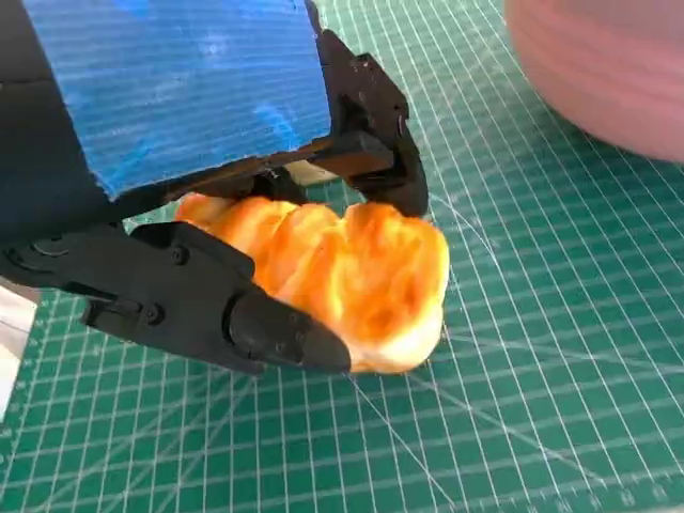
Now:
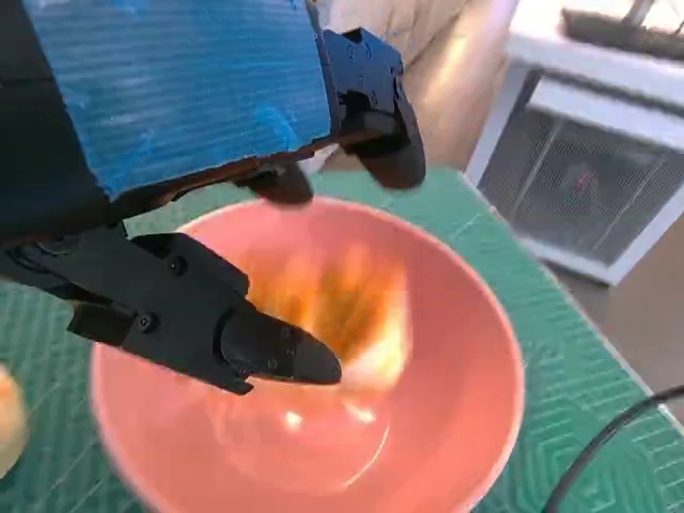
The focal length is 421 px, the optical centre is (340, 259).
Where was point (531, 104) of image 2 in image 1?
out of view
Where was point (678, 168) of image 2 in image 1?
out of view
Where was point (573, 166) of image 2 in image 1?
out of view
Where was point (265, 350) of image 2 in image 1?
on the gripper
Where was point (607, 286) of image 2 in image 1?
out of view
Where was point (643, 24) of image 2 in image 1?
out of view
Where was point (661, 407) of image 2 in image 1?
out of view
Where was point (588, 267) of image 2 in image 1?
out of view
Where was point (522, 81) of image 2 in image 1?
out of view
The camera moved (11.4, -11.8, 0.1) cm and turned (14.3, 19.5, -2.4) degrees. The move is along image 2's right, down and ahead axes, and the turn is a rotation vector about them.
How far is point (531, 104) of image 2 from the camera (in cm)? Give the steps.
In image 1: out of view, so can't triangulate
Depth ≈ 93.9 cm
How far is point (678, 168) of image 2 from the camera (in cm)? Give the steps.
In image 1: out of view, so can't triangulate
Depth ≈ 103.8 cm
